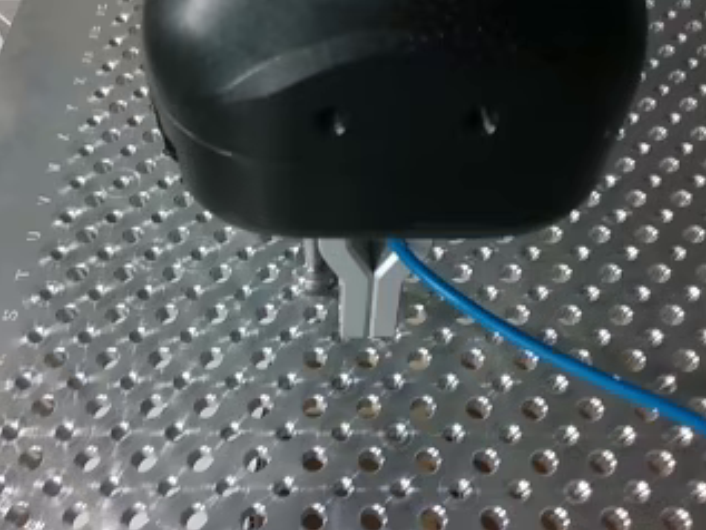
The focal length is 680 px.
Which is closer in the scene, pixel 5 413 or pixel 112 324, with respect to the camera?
pixel 5 413

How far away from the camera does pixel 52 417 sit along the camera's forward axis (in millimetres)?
244

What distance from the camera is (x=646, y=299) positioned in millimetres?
278

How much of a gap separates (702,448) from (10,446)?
0.25 meters

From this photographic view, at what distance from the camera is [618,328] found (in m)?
0.27

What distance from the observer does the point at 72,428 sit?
24.2 centimetres

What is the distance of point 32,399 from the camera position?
24.8 cm

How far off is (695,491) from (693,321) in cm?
6.8

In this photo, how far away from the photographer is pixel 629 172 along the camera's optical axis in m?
0.32

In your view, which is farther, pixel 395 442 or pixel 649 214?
pixel 649 214

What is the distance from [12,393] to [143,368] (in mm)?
49

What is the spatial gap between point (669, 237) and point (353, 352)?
14.5cm

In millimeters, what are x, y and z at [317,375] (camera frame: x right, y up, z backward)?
(-14, -42, -256)

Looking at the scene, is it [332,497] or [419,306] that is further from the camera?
[419,306]

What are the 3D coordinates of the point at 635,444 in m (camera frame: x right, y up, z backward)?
(0.100, -0.063, -0.243)

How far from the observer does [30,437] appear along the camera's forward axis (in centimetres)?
23.9

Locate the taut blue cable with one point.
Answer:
(553, 359)

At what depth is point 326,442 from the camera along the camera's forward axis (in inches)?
9.48
